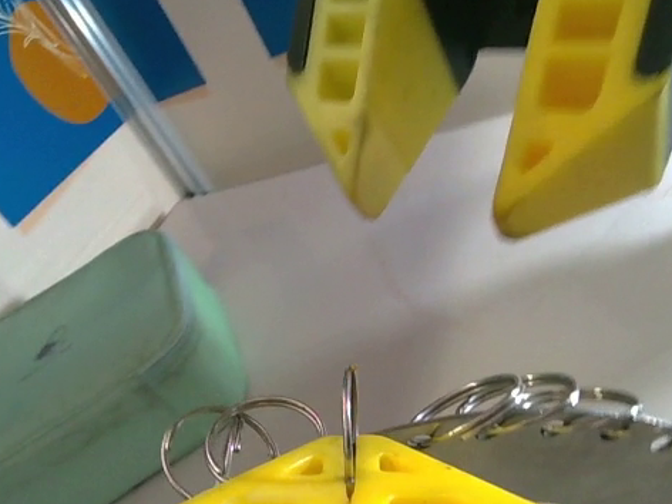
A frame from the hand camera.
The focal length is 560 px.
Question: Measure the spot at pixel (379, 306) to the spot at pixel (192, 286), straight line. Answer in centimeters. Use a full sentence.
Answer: Measured in 3D, the distance from the spot at pixel (379, 306) to the spot at pixel (192, 286) is 16.0 centimetres.

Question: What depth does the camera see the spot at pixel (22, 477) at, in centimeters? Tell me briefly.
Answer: The spot at pixel (22, 477) sits 38.8 centimetres from the camera.

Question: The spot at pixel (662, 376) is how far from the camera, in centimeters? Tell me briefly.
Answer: The depth of the spot at pixel (662, 376) is 31.6 centimetres.

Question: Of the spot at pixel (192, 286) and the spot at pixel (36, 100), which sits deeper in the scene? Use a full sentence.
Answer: Between the spot at pixel (192, 286) and the spot at pixel (36, 100), the one lying at greater depth is the spot at pixel (36, 100).

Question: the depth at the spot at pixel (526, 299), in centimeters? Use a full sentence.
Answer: Measured from the camera, the spot at pixel (526, 299) is 40.5 centimetres away.

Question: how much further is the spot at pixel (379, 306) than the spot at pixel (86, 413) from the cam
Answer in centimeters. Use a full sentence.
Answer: The range offset of the spot at pixel (379, 306) beyond the spot at pixel (86, 413) is 8.1 centimetres.

